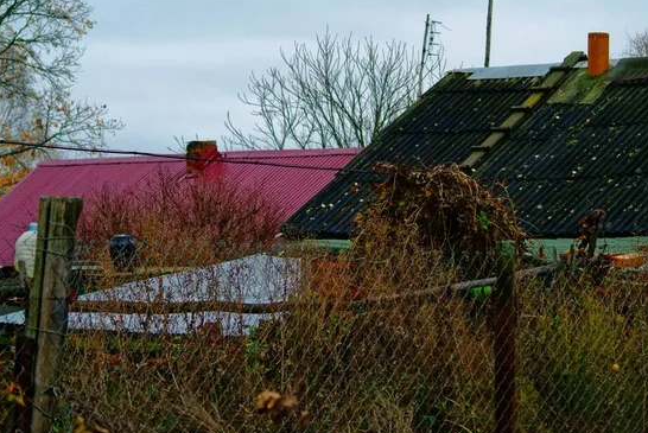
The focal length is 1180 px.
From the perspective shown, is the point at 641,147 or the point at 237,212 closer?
the point at 641,147

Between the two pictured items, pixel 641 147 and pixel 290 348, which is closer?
pixel 290 348

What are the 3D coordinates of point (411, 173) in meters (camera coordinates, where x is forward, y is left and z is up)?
(7.18, -0.53, 0.26)

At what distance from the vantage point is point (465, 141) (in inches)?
699

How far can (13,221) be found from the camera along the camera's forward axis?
28.8 metres

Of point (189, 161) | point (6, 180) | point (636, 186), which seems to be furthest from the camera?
point (6, 180)

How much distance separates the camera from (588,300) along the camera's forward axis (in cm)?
618

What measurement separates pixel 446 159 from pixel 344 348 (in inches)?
499

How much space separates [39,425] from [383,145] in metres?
15.3

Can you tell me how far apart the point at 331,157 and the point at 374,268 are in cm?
1999

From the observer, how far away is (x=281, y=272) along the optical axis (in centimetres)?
499

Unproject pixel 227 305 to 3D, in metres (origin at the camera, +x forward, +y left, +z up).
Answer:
(4.64, 0.38, -0.35)

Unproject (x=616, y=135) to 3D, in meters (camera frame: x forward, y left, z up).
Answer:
(16.42, -4.05, 1.12)

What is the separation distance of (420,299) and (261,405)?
1.75m

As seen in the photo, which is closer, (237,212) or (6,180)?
(237,212)

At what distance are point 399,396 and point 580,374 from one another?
142 centimetres

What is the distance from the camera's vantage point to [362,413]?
4.82m

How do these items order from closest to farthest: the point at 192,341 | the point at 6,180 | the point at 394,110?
the point at 192,341 → the point at 6,180 → the point at 394,110

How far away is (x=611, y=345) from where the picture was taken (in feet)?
20.0

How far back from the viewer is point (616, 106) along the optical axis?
676 inches

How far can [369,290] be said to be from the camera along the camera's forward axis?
509cm

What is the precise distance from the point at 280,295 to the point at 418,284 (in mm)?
702

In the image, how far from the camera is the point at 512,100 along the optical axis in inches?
731
